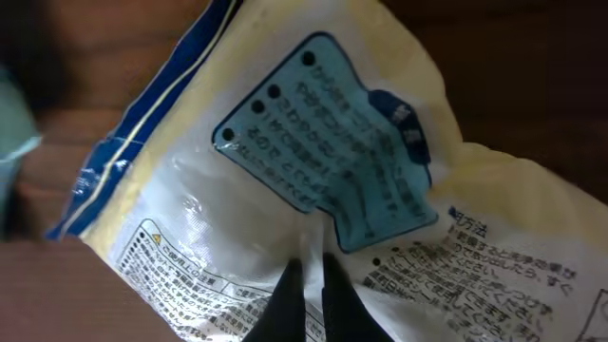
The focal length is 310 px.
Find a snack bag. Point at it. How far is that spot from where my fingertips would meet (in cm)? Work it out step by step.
Where the fingertips would meet: at (300, 282), depth ~ 9.5 cm
Snack bag: at (286, 155), depth ~ 9.1 cm
Ahead = object depth - fingertip depth = 9.1 - 9.5 = -0.4 cm
Right of the fingertips ~ -0.4 cm
Down from the fingertips ~ -3.9 cm
Distance = sqrt(ahead**2 + right**2 + down**2) = sqrt((-0.4)**2 + (-0.4)**2 + (-3.9)**2) = 3.9 cm
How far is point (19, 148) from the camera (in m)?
0.098
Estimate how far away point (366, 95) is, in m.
0.085
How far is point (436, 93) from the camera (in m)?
0.088
